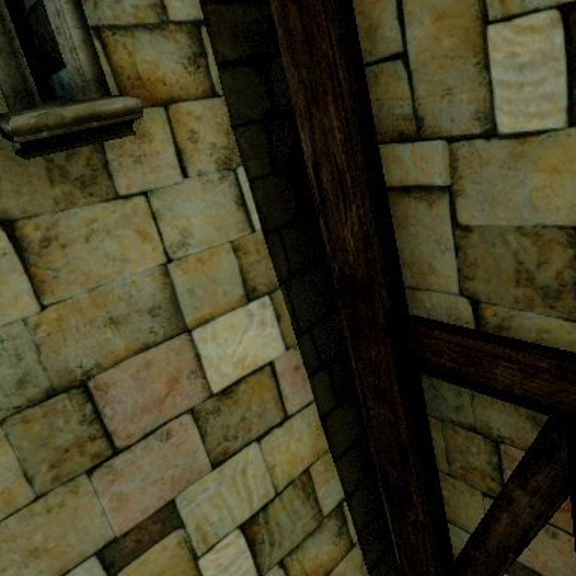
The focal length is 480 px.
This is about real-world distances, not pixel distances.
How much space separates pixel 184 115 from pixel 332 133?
73cm

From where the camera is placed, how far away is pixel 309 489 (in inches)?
120

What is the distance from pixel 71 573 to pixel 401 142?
238 centimetres

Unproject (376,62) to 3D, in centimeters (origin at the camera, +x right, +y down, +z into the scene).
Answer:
(42, -107, 215)

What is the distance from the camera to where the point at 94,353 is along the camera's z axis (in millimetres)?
2213

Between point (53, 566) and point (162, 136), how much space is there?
1.88m

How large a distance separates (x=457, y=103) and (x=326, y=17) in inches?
27.8

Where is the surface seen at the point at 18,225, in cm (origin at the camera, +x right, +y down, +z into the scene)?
(-106, -26, 198)

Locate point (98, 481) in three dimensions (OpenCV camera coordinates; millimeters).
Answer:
(-809, 820, 2289)

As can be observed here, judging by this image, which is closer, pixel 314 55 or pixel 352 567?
pixel 314 55

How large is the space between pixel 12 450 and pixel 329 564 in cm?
205

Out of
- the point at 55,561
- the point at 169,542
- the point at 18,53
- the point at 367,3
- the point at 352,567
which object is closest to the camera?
the point at 18,53

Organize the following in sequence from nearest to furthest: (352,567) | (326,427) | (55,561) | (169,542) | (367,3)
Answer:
(367,3) < (55,561) < (169,542) < (326,427) < (352,567)

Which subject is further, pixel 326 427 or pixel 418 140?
pixel 326 427

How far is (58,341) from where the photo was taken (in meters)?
2.12

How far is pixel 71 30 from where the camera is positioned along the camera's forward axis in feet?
6.31

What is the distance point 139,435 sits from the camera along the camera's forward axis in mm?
2375

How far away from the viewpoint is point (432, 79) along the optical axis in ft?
6.47

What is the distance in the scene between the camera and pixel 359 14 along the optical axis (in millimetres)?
2101

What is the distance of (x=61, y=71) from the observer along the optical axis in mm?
2046

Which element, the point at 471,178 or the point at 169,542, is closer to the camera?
the point at 471,178

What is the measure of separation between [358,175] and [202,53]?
983 mm

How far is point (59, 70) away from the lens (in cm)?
205
